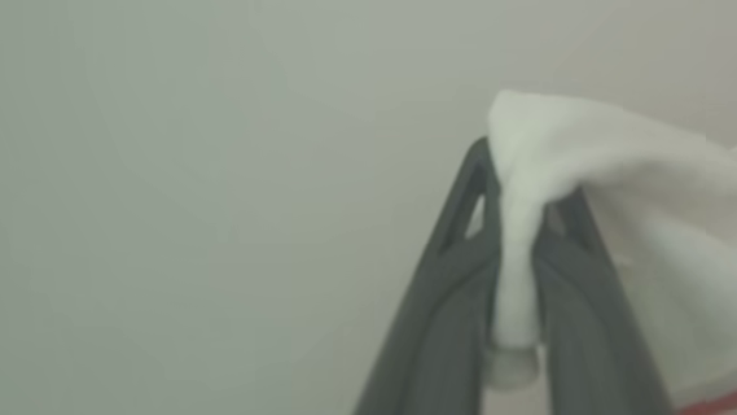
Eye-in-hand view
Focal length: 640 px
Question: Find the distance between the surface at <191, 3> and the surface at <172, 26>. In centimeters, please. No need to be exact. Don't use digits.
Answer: one centimetre

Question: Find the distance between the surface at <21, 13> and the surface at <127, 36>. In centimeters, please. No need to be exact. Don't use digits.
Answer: four centimetres

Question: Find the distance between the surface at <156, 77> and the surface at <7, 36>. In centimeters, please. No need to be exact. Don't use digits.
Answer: five centimetres

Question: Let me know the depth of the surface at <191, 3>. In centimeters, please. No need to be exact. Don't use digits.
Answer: twenty-five centimetres

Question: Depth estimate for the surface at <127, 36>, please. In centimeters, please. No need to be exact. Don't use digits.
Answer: twenty-five centimetres

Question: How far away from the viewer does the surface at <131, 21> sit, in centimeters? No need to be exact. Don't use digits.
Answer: twenty-five centimetres

